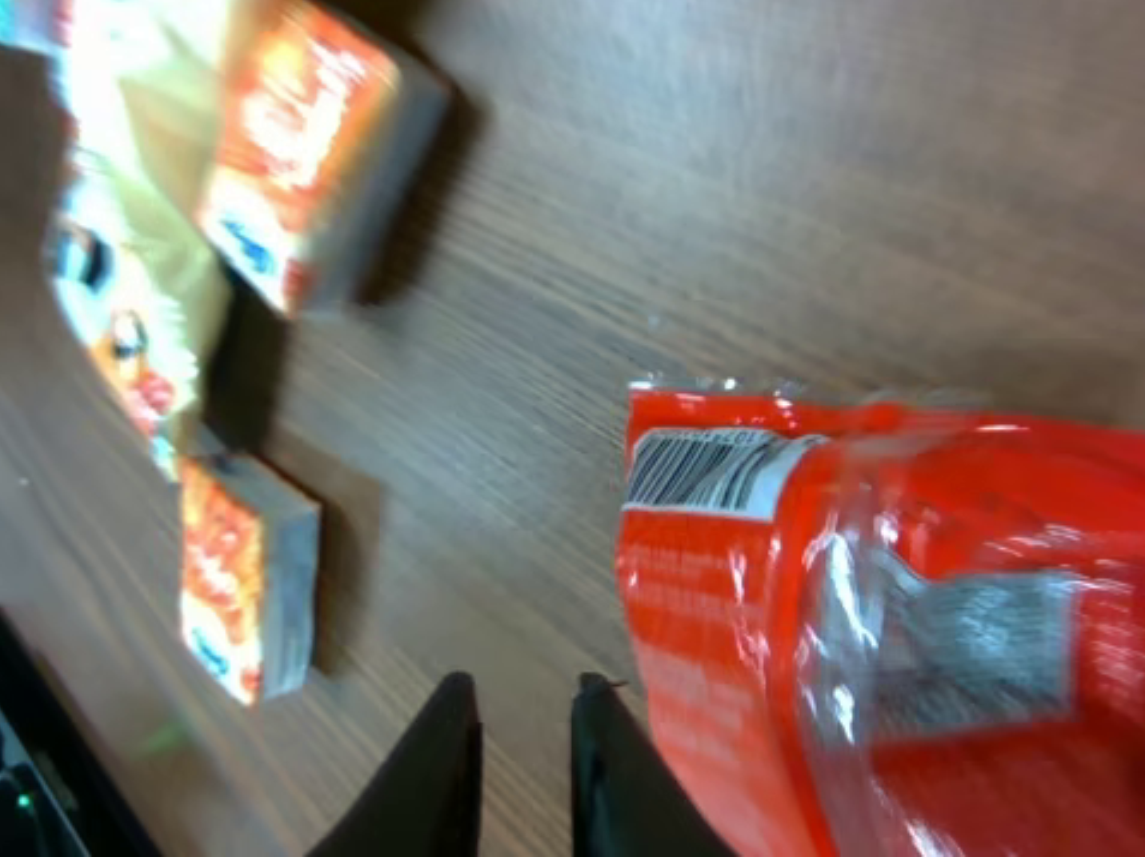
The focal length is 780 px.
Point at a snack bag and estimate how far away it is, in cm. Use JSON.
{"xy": [337, 102], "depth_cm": 19.1}
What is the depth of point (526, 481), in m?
0.21
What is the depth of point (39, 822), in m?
0.39
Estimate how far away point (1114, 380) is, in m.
0.13
